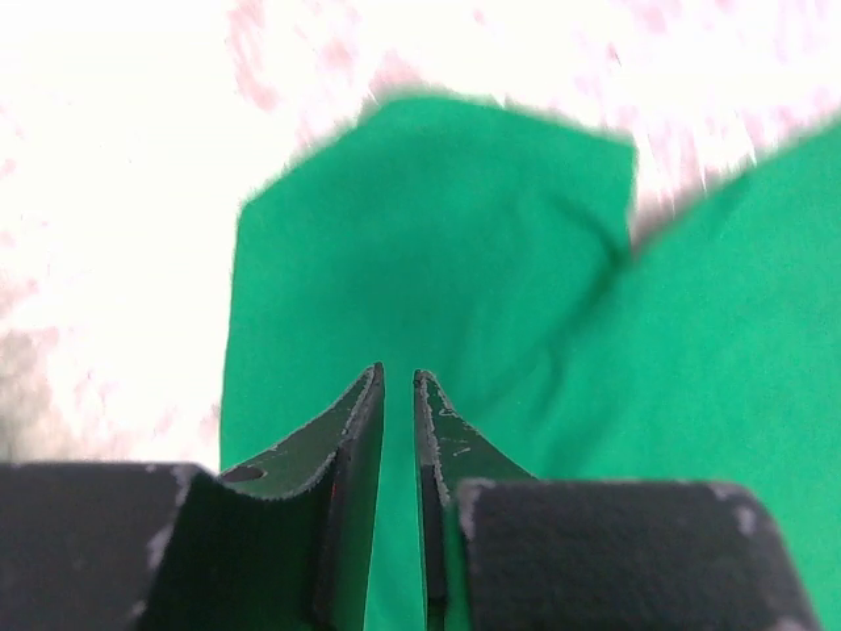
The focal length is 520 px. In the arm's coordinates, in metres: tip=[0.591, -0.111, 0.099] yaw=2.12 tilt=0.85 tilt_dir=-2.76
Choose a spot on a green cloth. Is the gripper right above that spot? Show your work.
Green cloth: at (448, 242)
Where the gripper would land: (373, 351)
Gap right in the picture ≈ 0.031 m
Gap up in the picture ≈ 0.048 m
Picture right, in the arm's axes = (cos(yaw), sin(yaw)) = (cos(2.12), sin(2.12)) = (-0.522, 0.853)
Picture up, in the arm's axes = (-sin(yaw), cos(yaw)) = (-0.853, -0.522)
Move = gap right × picture right + gap up × picture up = 0.031 × (-0.522, 0.853) + 0.048 × (-0.853, -0.522) = (-0.057, 0.001) m
Goal = tip + move = (0.591, -0.111) + (-0.057, 0.001) = (0.534, -0.110) m
Distance to move = √((-0.057)² + 0.001²) = 0.057 m
Lined up (within 0.02 m)? 0.057 ≥ 0.02, so no
